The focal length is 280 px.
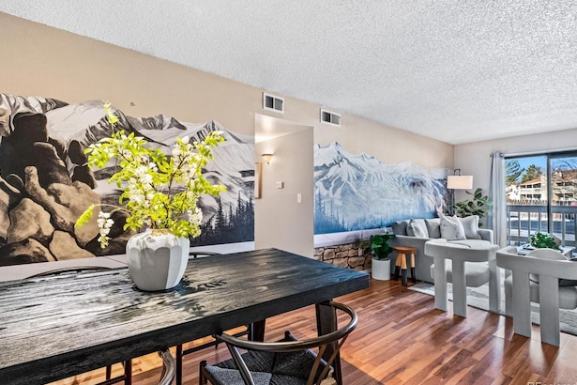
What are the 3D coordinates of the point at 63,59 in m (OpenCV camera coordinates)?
(-1.79, -1.05, 2.23)

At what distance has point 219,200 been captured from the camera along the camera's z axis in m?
3.03

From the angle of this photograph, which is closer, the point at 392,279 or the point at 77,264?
the point at 77,264

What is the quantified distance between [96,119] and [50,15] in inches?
29.7

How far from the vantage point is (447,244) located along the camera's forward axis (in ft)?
10.5

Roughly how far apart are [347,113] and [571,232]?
15.6 ft

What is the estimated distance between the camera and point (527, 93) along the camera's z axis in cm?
339

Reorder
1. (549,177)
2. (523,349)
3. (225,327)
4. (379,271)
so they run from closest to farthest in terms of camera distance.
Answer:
(225,327), (523,349), (379,271), (549,177)

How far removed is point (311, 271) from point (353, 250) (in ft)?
9.42

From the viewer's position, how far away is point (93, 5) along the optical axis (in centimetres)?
195

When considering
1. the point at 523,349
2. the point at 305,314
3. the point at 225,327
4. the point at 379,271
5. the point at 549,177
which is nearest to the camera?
the point at 225,327

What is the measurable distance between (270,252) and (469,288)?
10.5 feet

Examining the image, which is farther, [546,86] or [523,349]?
[546,86]

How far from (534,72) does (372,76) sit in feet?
5.25

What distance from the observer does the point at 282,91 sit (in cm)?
346

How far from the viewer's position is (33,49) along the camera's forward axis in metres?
2.12

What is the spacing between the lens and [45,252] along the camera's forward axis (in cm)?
212

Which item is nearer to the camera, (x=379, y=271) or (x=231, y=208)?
(x=231, y=208)

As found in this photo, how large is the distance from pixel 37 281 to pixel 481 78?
405cm

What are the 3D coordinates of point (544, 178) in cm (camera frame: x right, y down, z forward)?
(494, -26, 544)

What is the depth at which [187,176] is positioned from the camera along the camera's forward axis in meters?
1.33

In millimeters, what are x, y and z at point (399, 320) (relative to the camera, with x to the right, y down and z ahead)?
(1126, 1304, 2856)

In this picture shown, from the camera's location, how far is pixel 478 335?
100 inches
